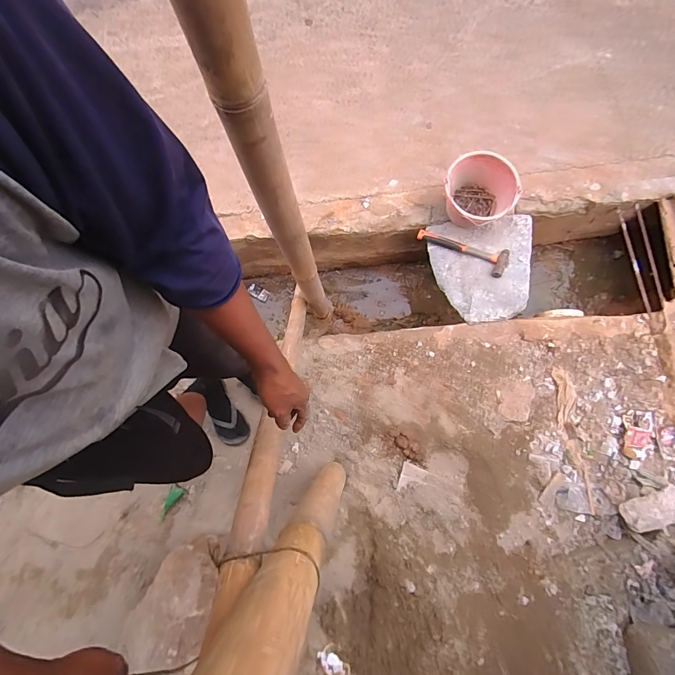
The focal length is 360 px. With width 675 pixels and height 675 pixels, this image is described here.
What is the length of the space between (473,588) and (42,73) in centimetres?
134.7

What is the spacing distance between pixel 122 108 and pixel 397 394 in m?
1.124

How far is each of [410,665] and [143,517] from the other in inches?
32.59

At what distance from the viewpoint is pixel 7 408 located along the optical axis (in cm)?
24.4

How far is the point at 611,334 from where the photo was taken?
1.305m

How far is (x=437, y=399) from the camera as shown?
1232 millimetres

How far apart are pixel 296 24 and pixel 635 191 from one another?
1.662 m

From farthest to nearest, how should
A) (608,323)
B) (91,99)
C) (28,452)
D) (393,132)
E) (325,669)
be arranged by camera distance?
(393,132) > (608,323) > (325,669) > (28,452) > (91,99)

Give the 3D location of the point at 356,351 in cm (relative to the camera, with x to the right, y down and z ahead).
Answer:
(6.6, 5.0, 129.8)

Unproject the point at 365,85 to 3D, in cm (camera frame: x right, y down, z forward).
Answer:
(12.5, -110.9, 160.3)

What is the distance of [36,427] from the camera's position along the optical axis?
273mm

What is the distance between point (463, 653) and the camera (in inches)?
38.76

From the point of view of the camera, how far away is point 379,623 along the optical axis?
3.115 feet

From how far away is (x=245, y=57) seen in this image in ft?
1.194

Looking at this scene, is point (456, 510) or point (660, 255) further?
point (660, 255)

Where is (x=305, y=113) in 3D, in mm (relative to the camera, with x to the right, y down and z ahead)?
(-137, -960, 1559)

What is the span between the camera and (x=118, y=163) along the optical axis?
0.223m

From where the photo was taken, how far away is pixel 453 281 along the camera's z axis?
1.345 metres

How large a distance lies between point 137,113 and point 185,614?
3.339 feet

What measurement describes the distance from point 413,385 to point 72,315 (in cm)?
111.7

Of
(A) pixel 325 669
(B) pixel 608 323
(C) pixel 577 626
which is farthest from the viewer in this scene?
(B) pixel 608 323

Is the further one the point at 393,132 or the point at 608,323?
the point at 393,132

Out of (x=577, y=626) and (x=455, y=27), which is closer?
(x=577, y=626)
